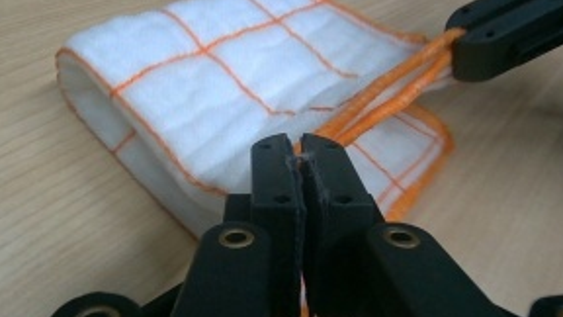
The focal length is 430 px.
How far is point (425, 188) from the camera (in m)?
0.202
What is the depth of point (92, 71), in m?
0.158
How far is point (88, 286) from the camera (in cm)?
14.0
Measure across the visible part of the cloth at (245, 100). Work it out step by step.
Real size ≈ 14.0 cm
Edges: (79, 115), (429, 84)
Size in the image = √((429 − 79)² + (115 − 84)²) = 351 px
